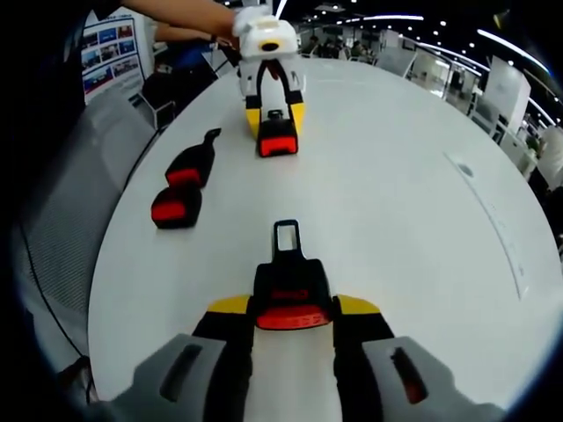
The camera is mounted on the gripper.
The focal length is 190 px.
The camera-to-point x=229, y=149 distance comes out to 253 millimetres.
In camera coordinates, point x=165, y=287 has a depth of 133 millimetres.
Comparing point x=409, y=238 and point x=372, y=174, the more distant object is point x=372, y=174.
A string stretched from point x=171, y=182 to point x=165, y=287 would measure 119 millimetres.
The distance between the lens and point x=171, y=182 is 184 millimetres.
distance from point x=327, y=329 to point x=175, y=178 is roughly 213 millimetres
